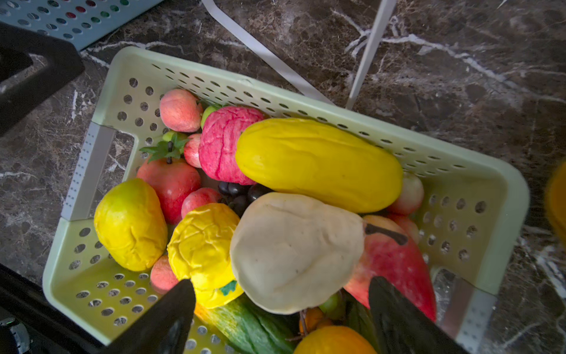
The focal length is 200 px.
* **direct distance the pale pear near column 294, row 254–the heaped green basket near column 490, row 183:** 4.7 inches
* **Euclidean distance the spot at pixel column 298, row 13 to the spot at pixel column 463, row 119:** 7.7 inches
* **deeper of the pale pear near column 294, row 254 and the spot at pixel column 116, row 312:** the spot at pixel column 116, row 312
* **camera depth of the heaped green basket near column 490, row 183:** 4.5 inches
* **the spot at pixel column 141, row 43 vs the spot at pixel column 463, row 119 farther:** the spot at pixel column 141, row 43
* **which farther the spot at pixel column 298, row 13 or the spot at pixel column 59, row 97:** the spot at pixel column 59, row 97
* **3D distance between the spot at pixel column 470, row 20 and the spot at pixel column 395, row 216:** 7.5 inches
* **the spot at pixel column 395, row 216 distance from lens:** 6.4 inches
